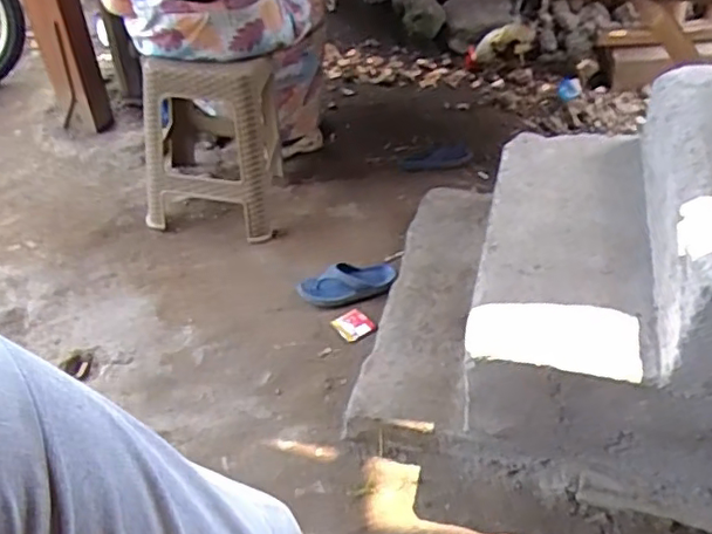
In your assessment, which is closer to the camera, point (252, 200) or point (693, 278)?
point (693, 278)

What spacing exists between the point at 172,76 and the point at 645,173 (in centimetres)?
118.4

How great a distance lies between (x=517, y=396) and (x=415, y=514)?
0.303 metres

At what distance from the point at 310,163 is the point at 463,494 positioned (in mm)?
1554

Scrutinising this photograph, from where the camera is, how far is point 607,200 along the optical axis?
158.9 centimetres

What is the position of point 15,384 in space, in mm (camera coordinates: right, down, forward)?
(-115, 40, 236)

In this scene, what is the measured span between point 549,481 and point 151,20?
139.5cm

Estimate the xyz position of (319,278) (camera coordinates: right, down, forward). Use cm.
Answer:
(-9.7, 3.0, 184.7)

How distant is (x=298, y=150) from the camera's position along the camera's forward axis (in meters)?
2.554

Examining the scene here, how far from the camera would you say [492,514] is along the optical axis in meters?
1.321

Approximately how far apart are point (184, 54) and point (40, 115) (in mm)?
970

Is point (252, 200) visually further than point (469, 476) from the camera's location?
Yes

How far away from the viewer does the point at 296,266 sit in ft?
6.526

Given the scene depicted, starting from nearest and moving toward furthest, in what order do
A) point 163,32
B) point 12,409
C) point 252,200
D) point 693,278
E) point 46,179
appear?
point 12,409 < point 693,278 < point 163,32 < point 252,200 < point 46,179

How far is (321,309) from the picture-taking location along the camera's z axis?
181.8cm

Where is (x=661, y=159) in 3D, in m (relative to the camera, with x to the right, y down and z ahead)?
(0.643, -0.225, 1.502)

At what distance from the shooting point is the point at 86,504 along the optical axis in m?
0.240

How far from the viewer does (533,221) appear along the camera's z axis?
156.4 centimetres

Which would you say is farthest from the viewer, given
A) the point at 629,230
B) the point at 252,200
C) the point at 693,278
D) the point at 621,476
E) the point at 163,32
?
the point at 252,200

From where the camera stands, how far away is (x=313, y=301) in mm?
1833

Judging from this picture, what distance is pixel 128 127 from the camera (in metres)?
2.409

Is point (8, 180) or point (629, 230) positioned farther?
point (8, 180)

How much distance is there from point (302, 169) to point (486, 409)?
1.456m
